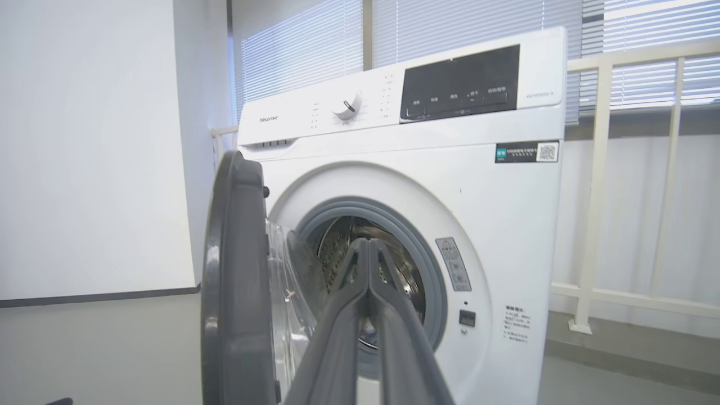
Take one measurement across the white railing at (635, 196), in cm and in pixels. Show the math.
Real size: about 81.1 cm
Endpoints: (635, 50), (635, 306)
Size in the image = 306 - 50 = 256 px
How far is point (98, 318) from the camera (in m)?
1.275
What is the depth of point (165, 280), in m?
1.554
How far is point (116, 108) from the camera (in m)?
1.384
